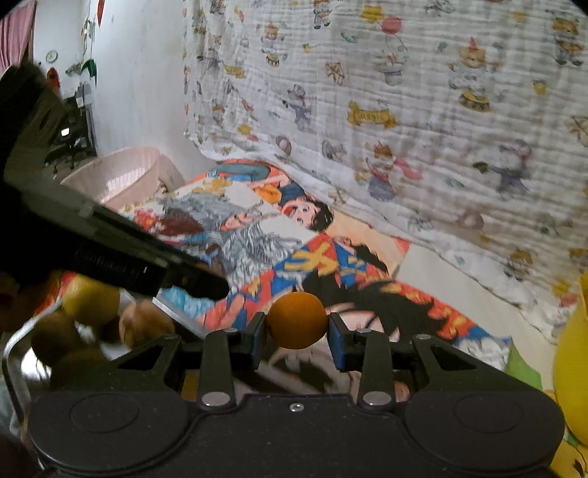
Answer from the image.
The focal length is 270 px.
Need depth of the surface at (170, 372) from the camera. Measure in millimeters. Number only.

67

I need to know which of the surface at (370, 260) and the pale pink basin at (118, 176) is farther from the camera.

pale pink basin at (118, 176)

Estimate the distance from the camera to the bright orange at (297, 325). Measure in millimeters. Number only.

132

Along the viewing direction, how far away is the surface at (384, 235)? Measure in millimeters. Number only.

364

